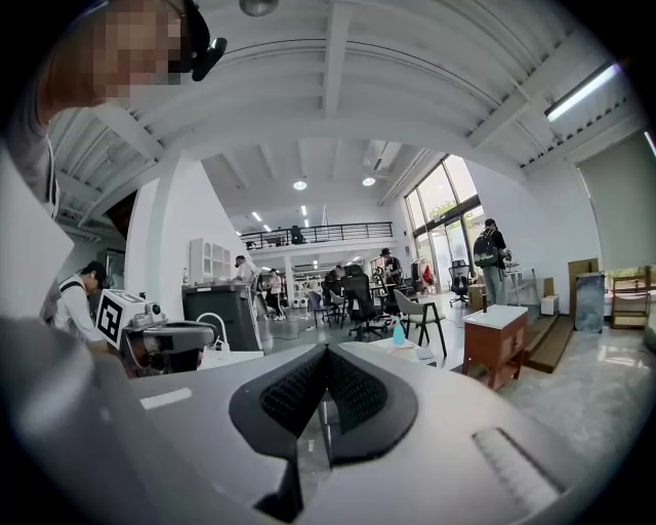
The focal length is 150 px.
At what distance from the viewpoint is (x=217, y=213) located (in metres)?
3.005

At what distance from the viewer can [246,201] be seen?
6572mm

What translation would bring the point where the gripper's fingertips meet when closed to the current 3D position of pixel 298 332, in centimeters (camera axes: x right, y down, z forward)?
(-60.6, 133.9, 289.8)

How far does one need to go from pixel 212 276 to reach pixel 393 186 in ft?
23.384

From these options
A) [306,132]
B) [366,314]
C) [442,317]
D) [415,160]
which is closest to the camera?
[306,132]

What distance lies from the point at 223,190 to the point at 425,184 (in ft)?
29.228

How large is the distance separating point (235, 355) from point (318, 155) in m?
6.757

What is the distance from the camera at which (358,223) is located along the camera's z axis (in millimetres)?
7265

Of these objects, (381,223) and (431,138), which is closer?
(431,138)

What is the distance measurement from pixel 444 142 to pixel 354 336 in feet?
10.189

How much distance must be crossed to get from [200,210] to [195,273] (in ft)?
4.068

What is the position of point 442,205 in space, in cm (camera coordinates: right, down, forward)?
(396.6, -208.6, 446.4)

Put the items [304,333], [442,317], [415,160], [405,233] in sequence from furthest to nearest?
[405,233]
[415,160]
[304,333]
[442,317]

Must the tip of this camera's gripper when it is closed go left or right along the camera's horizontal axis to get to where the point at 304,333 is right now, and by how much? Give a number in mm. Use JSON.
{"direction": "left", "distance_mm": 460}

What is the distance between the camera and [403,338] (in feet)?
3.214

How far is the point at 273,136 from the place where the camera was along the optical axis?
115.7cm

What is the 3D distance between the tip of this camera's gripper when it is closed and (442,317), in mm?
1859

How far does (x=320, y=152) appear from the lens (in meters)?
5.244

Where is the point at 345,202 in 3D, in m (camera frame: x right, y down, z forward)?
(0.848, -3.061, 7.162)

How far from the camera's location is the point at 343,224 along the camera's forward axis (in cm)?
726.1

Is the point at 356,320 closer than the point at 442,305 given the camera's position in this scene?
Yes

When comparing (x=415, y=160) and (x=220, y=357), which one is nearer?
(x=220, y=357)

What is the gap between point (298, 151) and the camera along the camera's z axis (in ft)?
16.862

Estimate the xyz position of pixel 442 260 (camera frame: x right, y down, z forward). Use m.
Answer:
(4.159, -0.161, 4.892)

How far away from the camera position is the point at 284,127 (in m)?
1.087

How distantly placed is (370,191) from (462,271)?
586.5 cm

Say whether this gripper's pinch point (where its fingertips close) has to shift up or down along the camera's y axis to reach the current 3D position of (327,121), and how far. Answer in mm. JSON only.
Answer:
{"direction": "up", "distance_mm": 1354}
